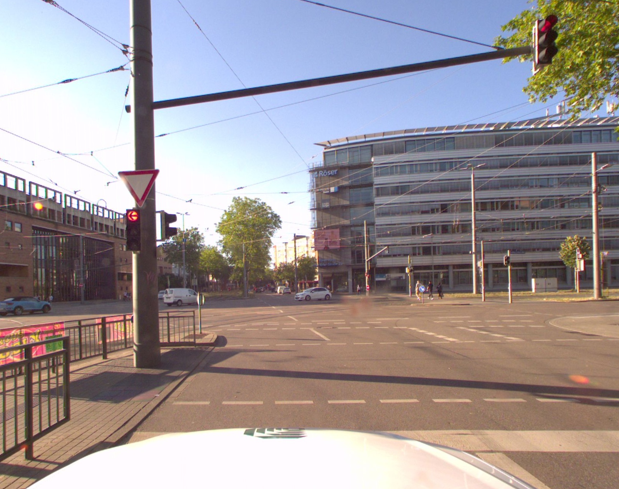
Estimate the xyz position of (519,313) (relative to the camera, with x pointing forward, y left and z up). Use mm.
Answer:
(18942, -9974, -3376)

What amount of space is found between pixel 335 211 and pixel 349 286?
41.8ft

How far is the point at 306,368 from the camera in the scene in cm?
688

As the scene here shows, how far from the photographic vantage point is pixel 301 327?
1417 cm

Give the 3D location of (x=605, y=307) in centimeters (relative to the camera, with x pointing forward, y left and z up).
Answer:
(2164, -1567, -343)

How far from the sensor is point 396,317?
1809 centimetres

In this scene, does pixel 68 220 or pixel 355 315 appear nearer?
pixel 355 315

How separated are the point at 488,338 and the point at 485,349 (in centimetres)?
227

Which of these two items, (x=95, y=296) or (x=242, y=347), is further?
(x=95, y=296)

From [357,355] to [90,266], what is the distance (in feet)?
239

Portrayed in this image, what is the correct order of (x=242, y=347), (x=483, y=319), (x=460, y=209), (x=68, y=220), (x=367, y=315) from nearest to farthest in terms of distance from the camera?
(x=242, y=347), (x=483, y=319), (x=367, y=315), (x=460, y=209), (x=68, y=220)

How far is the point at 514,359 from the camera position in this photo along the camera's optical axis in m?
7.91

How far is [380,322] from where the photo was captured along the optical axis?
51.7ft

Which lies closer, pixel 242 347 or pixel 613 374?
pixel 613 374

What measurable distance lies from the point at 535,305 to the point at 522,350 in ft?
57.1

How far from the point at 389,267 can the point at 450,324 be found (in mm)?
49376

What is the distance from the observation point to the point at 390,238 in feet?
203

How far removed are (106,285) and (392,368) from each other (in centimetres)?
7814

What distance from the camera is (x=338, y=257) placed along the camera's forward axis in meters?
64.5

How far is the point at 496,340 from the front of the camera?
34.4 ft

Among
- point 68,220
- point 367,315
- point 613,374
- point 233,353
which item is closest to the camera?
point 613,374

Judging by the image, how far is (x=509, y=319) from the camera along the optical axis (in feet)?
54.7

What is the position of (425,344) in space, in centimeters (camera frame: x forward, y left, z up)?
(1002, -301, -261)
